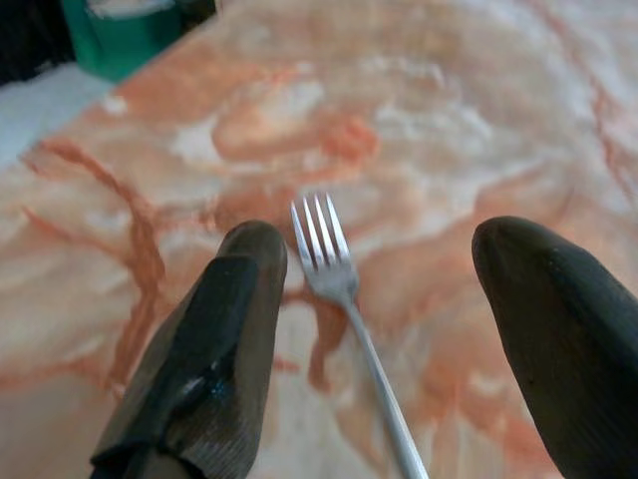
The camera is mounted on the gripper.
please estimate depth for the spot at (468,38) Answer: 340 mm
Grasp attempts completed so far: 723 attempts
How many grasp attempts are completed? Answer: 723 attempts
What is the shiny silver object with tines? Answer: A fork.
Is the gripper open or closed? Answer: The gripper is open.
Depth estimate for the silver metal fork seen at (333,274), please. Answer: 190 mm
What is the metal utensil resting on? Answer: It is resting on a surface with an orange and cream marbled pattern.
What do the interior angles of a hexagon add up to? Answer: The interior angles of a hexagon add up to 720 degrees.
